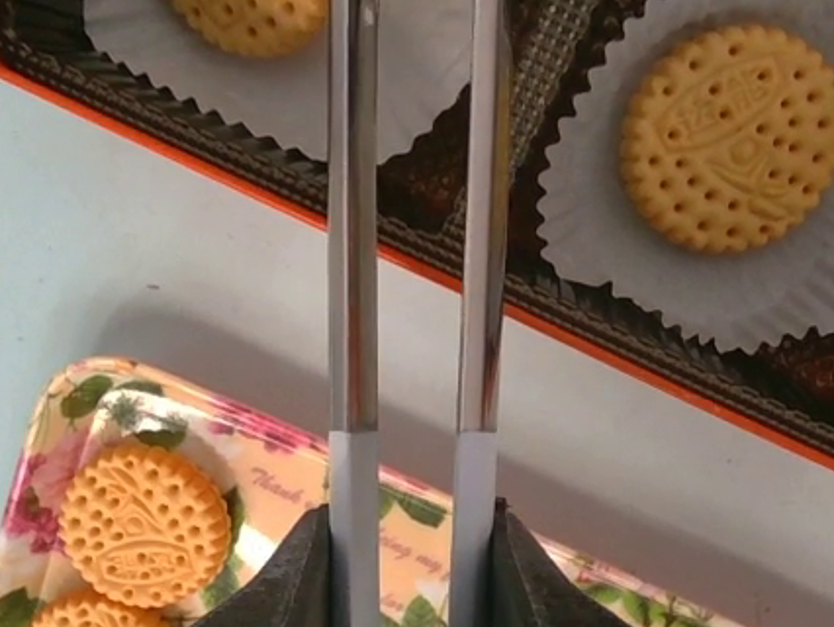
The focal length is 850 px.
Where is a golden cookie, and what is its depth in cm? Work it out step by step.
Position in the image: (735, 126)
Edge pixels: (734, 26), (734, 249)
Size in the image = 249 - 26 = 223 px
Physical size ~ 4.6 cm
Depth = focal length * physical size / size in the image = 850 * 4.6 / 223 = 17.5 cm
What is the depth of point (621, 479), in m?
0.228
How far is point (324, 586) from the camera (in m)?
0.111
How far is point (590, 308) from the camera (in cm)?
17.6
